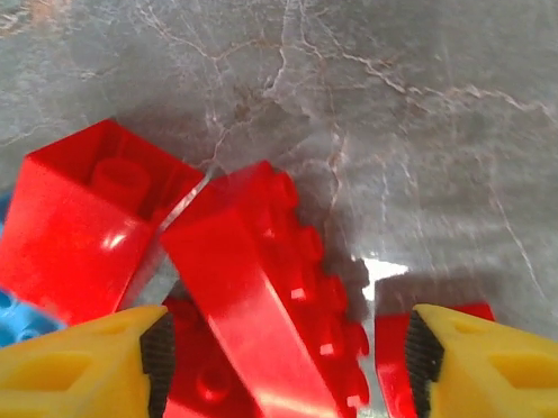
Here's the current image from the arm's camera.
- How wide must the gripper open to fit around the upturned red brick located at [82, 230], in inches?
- 1.3 in
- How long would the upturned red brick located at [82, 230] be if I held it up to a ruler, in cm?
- 4.8 cm
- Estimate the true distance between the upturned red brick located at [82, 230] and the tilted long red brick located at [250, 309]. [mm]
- 40 mm
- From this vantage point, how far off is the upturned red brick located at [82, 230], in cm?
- 9.6 cm
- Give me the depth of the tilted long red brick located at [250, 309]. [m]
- 0.093 m
